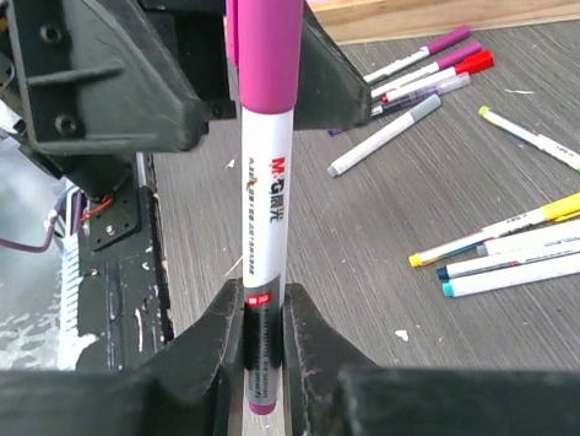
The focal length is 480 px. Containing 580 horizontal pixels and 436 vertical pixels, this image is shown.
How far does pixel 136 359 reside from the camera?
1.453 ft

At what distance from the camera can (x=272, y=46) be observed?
0.083m

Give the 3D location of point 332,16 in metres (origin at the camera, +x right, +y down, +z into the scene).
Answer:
(0.047, -0.223, 0.543)

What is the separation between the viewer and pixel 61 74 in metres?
0.156

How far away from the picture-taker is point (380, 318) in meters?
0.368

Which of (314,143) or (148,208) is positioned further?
(148,208)

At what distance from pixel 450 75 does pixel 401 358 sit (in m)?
0.273

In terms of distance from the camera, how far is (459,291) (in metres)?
0.347

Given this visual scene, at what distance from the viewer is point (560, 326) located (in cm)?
31.4

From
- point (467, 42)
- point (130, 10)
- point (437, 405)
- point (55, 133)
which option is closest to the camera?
point (437, 405)

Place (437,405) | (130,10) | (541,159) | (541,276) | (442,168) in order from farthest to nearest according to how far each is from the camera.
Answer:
(442,168)
(541,159)
(541,276)
(130,10)
(437,405)

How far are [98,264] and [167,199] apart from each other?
107mm

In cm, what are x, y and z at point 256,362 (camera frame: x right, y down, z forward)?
(-0.9, 3.8, 12.4)

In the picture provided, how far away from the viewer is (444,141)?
435 mm

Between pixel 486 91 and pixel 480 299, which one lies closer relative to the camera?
pixel 480 299

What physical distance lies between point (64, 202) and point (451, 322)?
526 millimetres

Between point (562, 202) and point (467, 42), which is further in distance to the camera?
point (467, 42)

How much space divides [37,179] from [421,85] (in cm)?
56.2

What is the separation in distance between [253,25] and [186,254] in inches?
16.89

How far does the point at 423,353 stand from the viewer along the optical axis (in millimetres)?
341

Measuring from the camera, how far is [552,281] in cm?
33.2

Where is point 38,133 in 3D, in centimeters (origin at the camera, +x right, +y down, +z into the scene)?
(-8.5, -2.8, 15.9)

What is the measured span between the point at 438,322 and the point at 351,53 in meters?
0.335
